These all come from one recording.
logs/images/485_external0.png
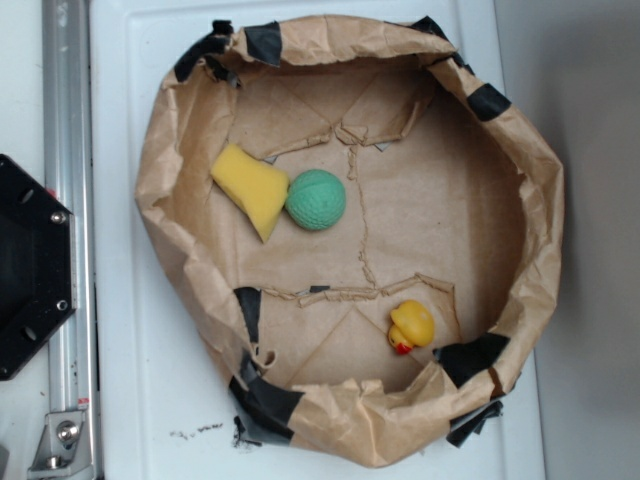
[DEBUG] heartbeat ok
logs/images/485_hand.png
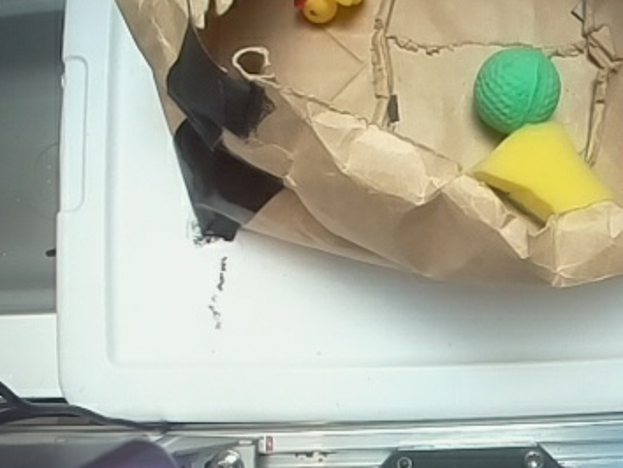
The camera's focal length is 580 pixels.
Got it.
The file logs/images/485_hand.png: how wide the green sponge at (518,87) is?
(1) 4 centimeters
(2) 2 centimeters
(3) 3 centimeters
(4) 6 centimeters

1

